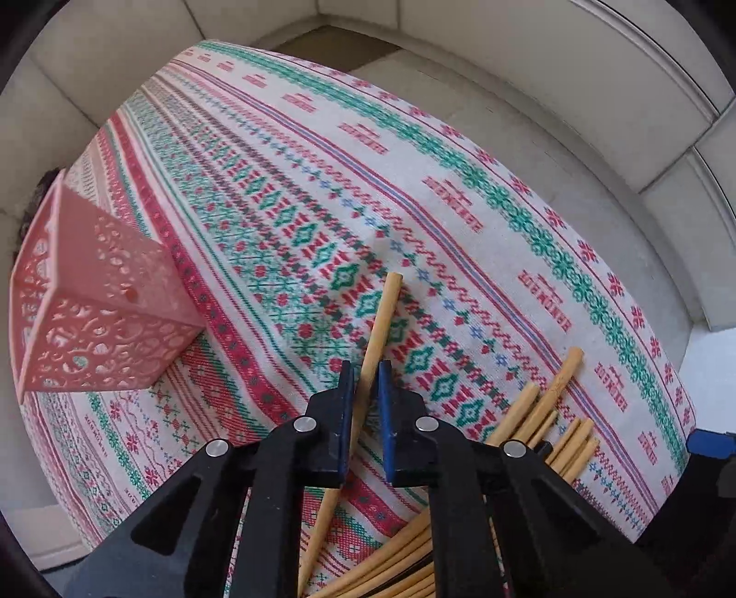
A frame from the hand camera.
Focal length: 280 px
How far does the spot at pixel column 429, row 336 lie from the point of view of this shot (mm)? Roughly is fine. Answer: 130
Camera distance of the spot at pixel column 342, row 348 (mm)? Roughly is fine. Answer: 132
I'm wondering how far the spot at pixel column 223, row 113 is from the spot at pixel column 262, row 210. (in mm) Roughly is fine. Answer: 133
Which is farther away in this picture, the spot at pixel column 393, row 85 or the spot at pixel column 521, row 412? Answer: spot at pixel column 393, row 85
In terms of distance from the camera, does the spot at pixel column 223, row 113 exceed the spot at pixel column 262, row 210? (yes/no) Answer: yes
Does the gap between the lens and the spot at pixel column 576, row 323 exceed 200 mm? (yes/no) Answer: no
